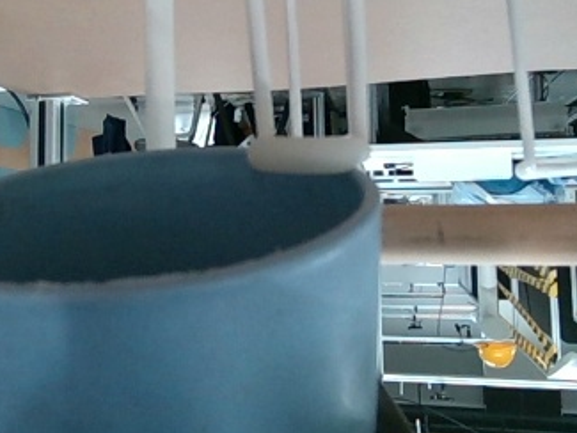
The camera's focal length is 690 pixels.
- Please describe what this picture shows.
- The picture shows a close view of a large blue cup-like container beside white rods, with a cluttered indoor workspace in the background.
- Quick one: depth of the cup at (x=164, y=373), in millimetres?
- 78 millimetres
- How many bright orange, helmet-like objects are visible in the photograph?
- One.
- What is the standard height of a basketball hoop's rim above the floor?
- 10 feet (about 3.05 metres).
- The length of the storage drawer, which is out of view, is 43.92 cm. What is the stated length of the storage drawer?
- The stated length of the storage drawer is 43.92 cm.
